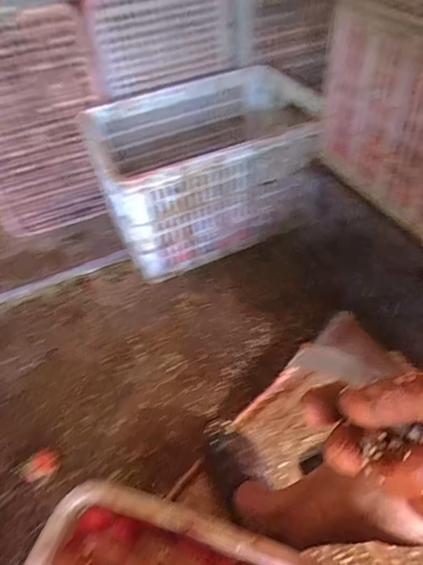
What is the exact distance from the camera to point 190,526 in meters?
0.358

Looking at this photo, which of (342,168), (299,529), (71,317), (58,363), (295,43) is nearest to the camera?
(299,529)

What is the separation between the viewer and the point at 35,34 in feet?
2.289

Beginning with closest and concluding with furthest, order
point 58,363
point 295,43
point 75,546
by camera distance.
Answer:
1. point 75,546
2. point 295,43
3. point 58,363

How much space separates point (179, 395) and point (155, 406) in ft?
0.163

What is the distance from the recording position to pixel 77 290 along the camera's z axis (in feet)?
2.928

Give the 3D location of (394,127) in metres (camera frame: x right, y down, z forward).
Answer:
(0.252, -0.213, 0.514)

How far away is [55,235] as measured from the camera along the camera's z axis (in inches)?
36.53

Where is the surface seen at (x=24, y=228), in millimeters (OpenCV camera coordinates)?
(-464, -134, 926)

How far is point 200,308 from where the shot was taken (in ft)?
2.750

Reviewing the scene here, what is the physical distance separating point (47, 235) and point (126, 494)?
0.716 meters

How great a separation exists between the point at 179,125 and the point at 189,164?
246 millimetres

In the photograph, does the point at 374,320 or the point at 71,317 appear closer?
the point at 374,320

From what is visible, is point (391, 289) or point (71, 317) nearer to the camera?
point (391, 289)

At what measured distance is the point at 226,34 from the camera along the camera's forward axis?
0.759 meters

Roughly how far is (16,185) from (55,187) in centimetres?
9.2

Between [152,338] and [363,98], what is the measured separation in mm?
581

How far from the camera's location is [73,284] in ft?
2.953

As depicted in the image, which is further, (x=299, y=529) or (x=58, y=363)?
(x=58, y=363)

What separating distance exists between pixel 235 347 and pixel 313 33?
594 mm

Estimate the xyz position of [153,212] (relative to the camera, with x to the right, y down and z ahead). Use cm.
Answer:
(-10.9, -13.3, 70.5)

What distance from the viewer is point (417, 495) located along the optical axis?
205mm

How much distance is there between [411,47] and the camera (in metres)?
0.430
